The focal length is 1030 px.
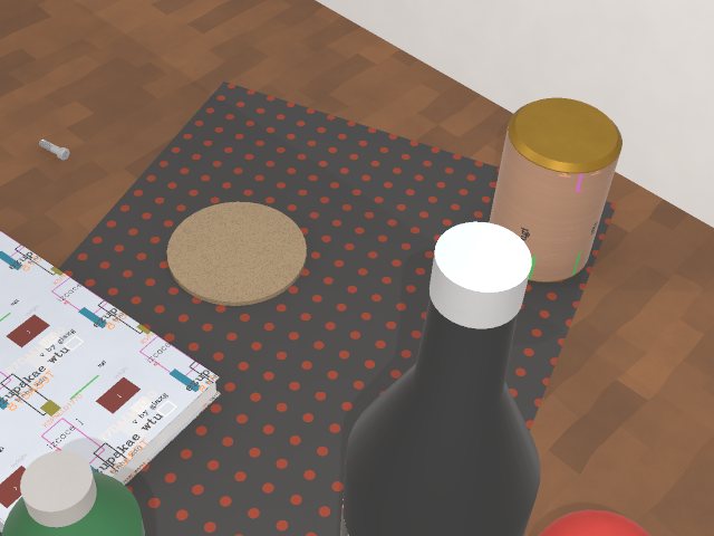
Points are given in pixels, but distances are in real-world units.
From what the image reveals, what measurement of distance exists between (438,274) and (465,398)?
0.174ft

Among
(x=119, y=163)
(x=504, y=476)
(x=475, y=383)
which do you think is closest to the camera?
(x=475, y=383)

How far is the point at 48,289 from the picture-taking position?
2.209 ft

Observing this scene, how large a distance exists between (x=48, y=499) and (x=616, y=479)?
0.34 meters

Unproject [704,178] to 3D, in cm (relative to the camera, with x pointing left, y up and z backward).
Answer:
(-33.3, 8.6, -98.8)

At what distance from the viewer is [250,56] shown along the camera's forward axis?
0.89 metres

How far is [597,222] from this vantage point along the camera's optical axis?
696 millimetres

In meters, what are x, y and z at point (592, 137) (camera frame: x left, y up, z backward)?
(-0.151, 0.083, -0.660)

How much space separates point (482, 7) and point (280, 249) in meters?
0.47

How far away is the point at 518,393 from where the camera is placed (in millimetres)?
655

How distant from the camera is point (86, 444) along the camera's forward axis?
0.59 m

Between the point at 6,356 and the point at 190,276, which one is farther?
the point at 190,276

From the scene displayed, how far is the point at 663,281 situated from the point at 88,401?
0.40 m

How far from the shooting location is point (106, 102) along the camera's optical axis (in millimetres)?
837

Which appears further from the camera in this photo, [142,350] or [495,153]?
[495,153]

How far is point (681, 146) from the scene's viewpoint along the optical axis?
988mm

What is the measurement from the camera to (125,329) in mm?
653
